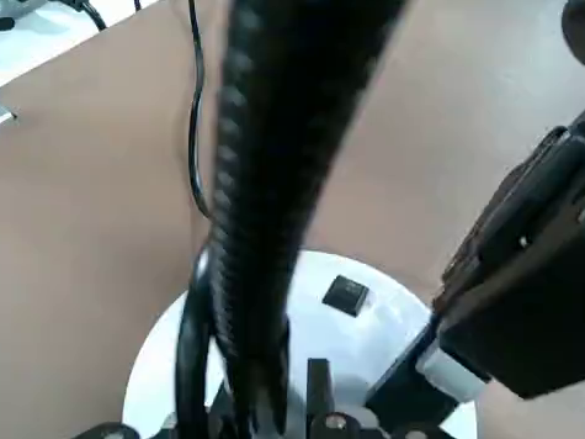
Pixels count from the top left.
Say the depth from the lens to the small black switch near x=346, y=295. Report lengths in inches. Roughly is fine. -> 9
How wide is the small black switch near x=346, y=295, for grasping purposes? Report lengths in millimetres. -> 17
